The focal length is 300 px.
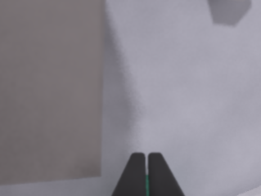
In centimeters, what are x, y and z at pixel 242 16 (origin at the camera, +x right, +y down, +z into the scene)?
(5.1, -3.7, 13.2)

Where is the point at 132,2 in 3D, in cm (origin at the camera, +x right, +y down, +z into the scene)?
(0.1, -3.8, 12.0)

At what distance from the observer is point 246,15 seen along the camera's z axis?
0.132 m

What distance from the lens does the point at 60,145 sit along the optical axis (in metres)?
0.071

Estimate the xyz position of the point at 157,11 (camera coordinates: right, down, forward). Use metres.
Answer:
(0.011, -0.036, 0.123)

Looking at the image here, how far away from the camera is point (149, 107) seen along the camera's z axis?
14.1cm

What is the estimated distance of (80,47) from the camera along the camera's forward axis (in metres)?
0.063

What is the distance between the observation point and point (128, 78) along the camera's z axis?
133 mm

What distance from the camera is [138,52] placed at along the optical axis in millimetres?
129

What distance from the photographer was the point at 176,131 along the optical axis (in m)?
0.150

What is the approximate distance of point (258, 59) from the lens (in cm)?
14.3

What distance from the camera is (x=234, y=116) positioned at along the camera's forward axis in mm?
154
